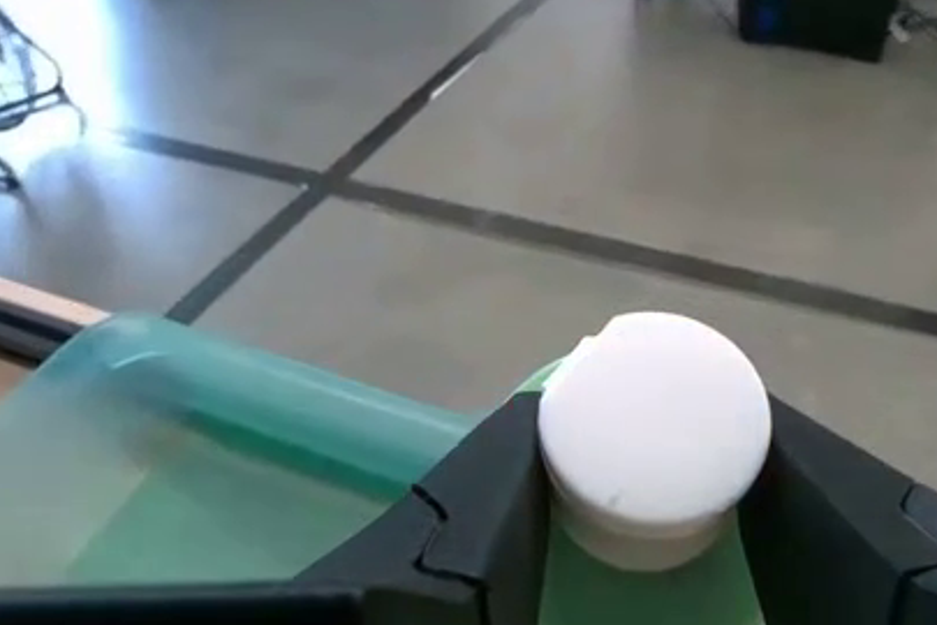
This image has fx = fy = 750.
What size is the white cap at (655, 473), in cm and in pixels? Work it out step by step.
True span ≈ 3.1 cm
Opposite edges: (655, 313), (655, 570)
Apparent span = 570 − 313 = 257 px
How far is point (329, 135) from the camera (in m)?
2.052
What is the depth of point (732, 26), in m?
2.582
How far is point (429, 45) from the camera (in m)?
2.452
